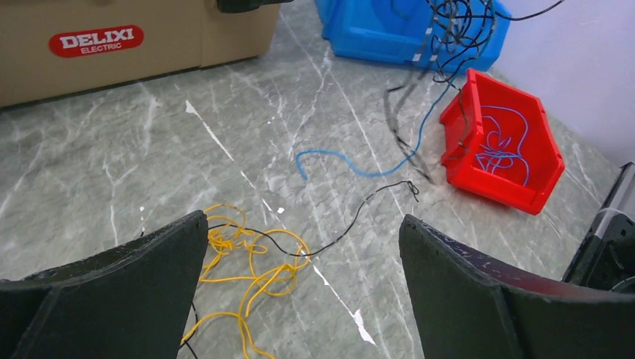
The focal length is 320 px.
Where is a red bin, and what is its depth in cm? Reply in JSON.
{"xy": [501, 158], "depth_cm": 42.7}
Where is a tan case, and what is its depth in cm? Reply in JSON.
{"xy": [195, 37], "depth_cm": 36.1}
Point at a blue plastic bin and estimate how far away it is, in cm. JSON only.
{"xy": [374, 41], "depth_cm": 49.1}
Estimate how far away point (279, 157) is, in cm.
37.0
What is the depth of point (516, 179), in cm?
43.9
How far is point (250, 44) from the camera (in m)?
0.420
